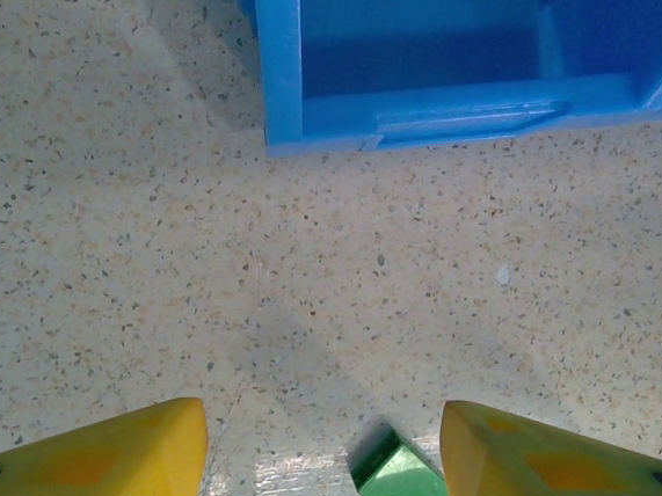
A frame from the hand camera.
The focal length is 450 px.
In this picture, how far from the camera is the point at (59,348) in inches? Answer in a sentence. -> The distance between the camera and the point at (59,348) comes out to 7.8in.
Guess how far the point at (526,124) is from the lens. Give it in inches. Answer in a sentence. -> From the viewpoint of this photo, the point at (526,124) is 7.3in away.
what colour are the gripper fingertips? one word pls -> Yellow
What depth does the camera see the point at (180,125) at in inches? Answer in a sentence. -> The point at (180,125) sits 8.0in from the camera.
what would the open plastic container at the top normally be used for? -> Storing or holding small items
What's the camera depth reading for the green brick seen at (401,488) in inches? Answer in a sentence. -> The distance from the camera to the green brick seen at (401,488) is 8.2in.
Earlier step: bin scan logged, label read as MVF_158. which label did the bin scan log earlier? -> The bin scan logged the label MVF_158.
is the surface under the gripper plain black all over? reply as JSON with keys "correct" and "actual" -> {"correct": false, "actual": "light beige-grey with small dark and tan speckles"}
